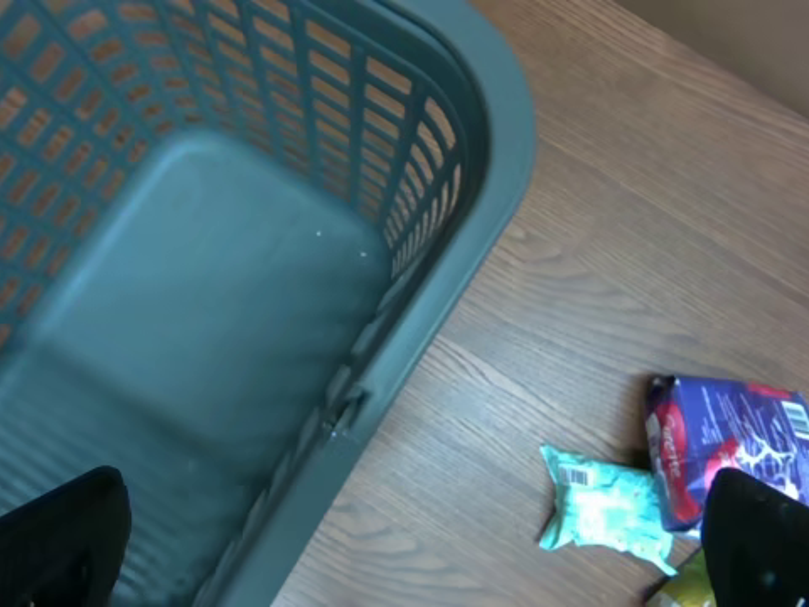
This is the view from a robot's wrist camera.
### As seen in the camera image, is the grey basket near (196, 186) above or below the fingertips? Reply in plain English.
In the camera image, the grey basket near (196, 186) is above the fingertips.

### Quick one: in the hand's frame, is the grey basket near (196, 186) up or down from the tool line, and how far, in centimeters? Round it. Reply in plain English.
The TCP, moving up or down in gripper coordinates to center on the grey basket near (196, 186), needs to go 4 cm down.

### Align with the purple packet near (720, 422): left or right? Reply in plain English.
To bring the tool in line with the purple packet near (720, 422), nudge it right.

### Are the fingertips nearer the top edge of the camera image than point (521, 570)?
Yes.

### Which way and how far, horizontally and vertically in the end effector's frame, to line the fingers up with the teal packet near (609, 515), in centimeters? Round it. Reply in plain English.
The sideways and vertical offset from the gripper's axis to the teal packet near (609, 515) is 16 cm right and 27 cm down.

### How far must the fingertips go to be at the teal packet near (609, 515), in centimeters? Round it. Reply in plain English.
The teal packet near (609, 515) is located 41 cm from the end effector's fingertips.

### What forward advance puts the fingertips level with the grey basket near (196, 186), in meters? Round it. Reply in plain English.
The forward distance from the fingertips along the gripper's axis to the grey basket near (196, 186) is 0.40 m.

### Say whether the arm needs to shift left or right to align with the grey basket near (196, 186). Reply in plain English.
Compared with the jaws, the grey basket near (196, 186) is off to the left.

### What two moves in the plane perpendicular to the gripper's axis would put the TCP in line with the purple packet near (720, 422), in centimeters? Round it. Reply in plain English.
In gripper coordinates, pointing the fingers straight at the purple packet near (720, 422) calls for a shift of 24 cm right and 19 cm down.

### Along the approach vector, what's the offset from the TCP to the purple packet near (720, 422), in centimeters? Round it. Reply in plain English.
Projected onto the approach axis, the distance from the fingertips to the purple packet near (720, 422) comes to 27 cm.

